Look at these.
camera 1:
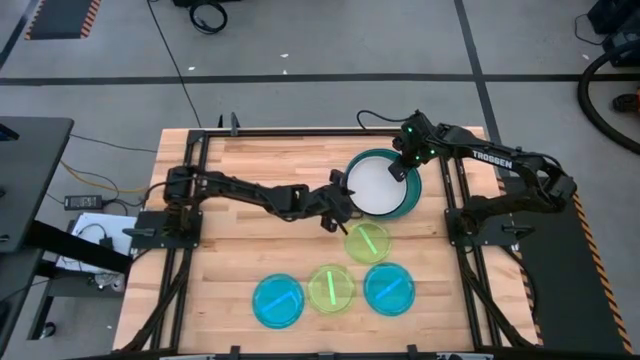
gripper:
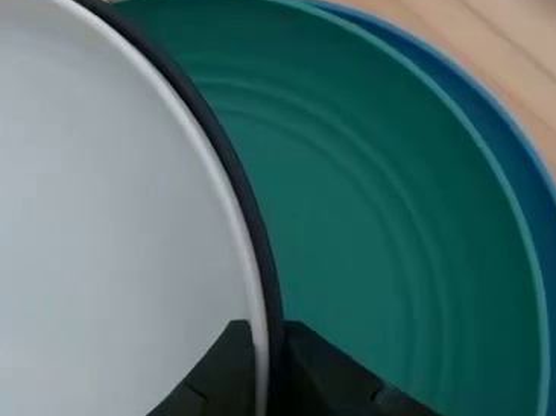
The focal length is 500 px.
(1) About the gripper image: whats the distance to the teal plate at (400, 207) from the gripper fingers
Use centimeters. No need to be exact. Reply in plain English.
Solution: The fingertips are 11 cm from the teal plate at (400, 207).
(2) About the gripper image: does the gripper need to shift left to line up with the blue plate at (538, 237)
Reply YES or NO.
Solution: NO
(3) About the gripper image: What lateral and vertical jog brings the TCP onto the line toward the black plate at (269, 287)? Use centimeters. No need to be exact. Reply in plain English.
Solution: It needs 0 cm left and 1 cm up.
